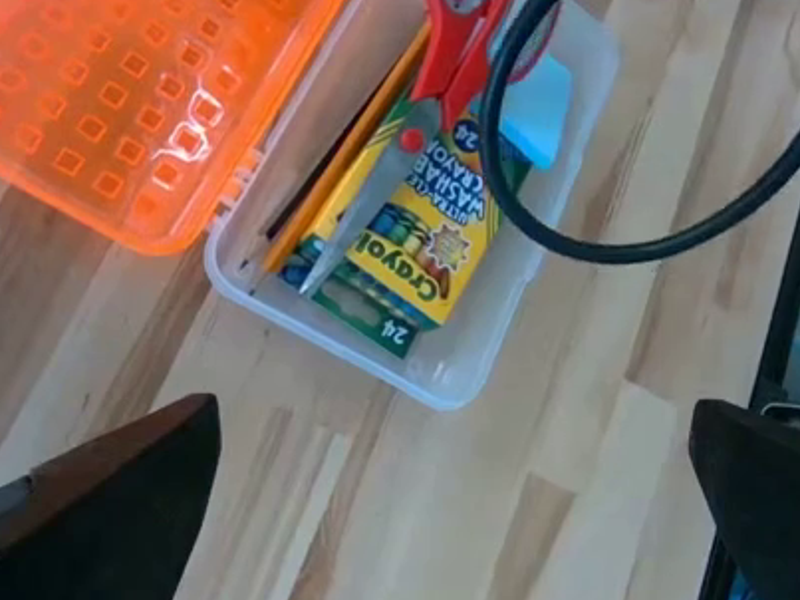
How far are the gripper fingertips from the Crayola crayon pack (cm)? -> It's 17.6 cm.
